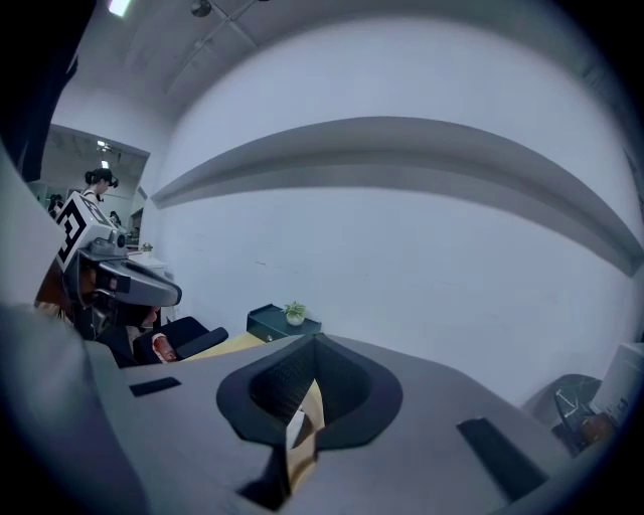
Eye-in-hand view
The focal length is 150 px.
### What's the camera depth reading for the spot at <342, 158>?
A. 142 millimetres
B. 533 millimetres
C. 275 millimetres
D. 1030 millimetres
B

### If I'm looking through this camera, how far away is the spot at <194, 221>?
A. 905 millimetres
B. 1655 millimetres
A

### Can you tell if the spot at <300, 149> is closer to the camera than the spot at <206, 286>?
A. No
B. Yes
B

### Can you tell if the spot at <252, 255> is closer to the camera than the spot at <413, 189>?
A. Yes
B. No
B

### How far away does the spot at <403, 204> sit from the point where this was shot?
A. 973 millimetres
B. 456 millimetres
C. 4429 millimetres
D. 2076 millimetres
B

